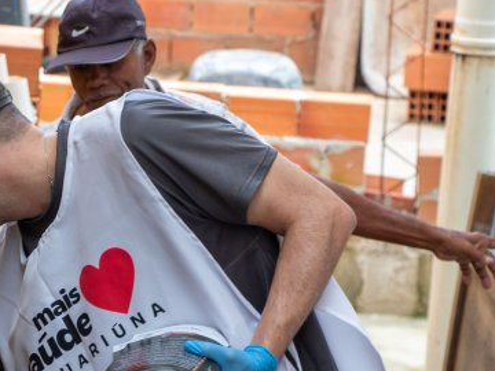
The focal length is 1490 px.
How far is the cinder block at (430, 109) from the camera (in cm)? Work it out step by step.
Endpoints: (407, 107), (447, 107)
Real span ≈ 30.2 cm
Span in pixels = 447 − 407 = 40 px
Depth = focal length × real span / span in pixels = 1490 × 30.2 / 40 = 1125.0 cm
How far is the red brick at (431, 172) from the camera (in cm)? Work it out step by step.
Endpoints: (429, 153), (427, 194)
Real span ≈ 25.0 cm
Span in pixels = √((429 − 427)² + (194 − 153)²) = 41 px
Depth = focal length × real span / span in pixels = 1490 × 25.0 / 41 = 908.5 cm
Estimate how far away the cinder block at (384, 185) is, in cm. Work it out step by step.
Endpoints: (364, 183), (403, 186)
Real span ≈ 25.0 cm
Span in pixels = √((403 − 364)² + (186 − 183)²) = 39 px
Depth = focal length × real span / span in pixels = 1490 × 25.0 / 39 = 955.1 cm
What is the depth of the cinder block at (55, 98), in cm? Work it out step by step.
Endpoints: (53, 74), (53, 123)
Real span ≈ 30.7 cm
Span in pixels = 123 − 74 = 49 px
Depth = focal length × real span / span in pixels = 1490 × 30.7 / 49 = 933.5 cm
